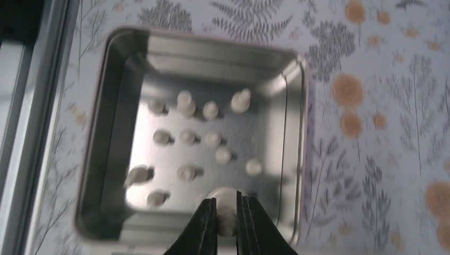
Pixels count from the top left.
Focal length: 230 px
What is the depth value of the silver tray? No need to be exact. -> About 10 inches
In this image, is the cream-white pawn at (241, 98) narrower than 2 inches? -> Yes
What's the straight distance from the cream-white pawn at (241, 98) over to the silver tray at (159, 63)? No need to be exact. -> About 4 inches
What's the depth to the cream-white pawn at (241, 98)? No need to be exact. -> About 9 inches
